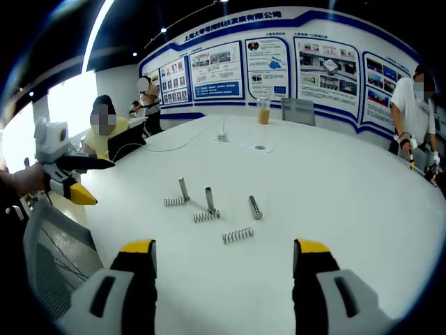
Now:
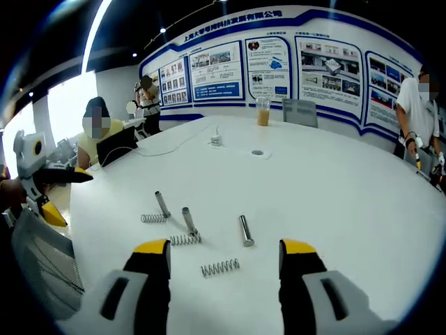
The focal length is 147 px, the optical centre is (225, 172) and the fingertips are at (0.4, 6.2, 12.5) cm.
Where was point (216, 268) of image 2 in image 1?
[234, 235]
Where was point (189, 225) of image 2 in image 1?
[209, 203]
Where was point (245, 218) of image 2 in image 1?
[254, 198]
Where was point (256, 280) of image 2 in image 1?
[267, 244]
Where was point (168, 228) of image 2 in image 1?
[189, 209]
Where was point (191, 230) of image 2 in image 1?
[211, 209]
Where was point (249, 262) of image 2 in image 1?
[260, 232]
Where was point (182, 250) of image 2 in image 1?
[204, 224]
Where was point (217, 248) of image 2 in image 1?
[233, 222]
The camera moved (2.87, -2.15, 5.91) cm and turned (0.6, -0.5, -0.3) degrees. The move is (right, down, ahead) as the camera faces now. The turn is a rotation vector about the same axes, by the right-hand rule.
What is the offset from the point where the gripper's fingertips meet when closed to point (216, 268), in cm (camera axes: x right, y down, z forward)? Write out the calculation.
Match in image 1: (234, 235)
Lens distortion: too large to triangulate
Depth by eye ≈ 17.4 cm
Right of the camera ≈ -1.3 cm
Down from the camera ≈ 13.4 cm
From the fingertips = (right, down, depth) - fingertips = (-1.3, 13.4, 17.4) - (0.4, 6.2, 12.5) = (-1.7, 7.2, 4.9) cm
Between the fingers? no
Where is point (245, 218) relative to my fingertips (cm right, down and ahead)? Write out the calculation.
Match in image 1: (254, 198)
Lens distortion: too large to triangulate
Depth by eye ≈ 24.7 cm
Right of the camera ≈ 3.5 cm
Down from the camera ≈ 8.1 cm
From the fingertips = (right, down, depth) - fingertips = (3.5, 8.1, 24.7) - (0.4, 6.2, 12.5) = (3.1, 1.9, 12.2) cm
Between the fingers? no
